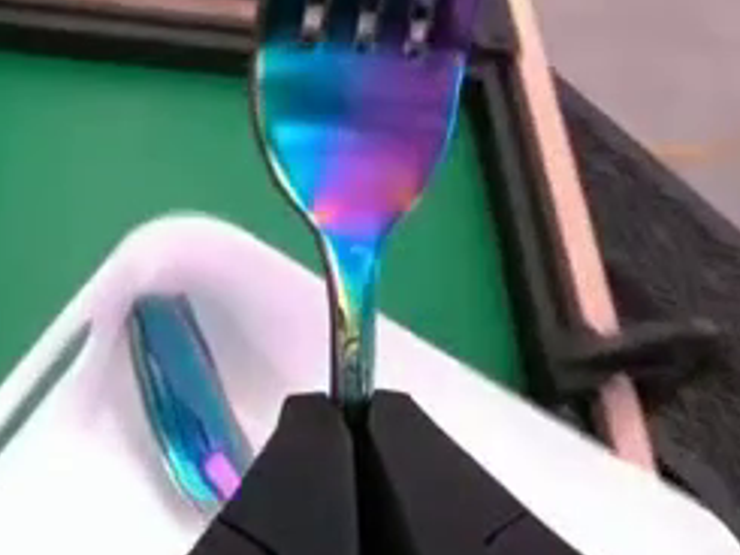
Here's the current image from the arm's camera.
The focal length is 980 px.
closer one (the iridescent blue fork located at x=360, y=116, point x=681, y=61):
iridescent blue fork located at x=360, y=116
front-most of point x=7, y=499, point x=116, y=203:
point x=7, y=499
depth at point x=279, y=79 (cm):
12
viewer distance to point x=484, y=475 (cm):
9
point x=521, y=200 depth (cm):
42
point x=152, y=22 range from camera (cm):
41
